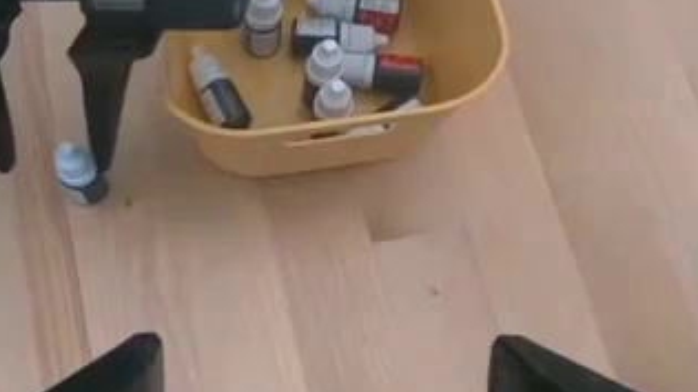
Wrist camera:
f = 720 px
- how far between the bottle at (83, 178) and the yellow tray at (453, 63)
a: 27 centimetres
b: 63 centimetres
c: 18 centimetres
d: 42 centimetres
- c
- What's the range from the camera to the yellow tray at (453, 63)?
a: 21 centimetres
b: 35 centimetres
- b
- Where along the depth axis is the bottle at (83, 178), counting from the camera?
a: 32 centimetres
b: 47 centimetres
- a
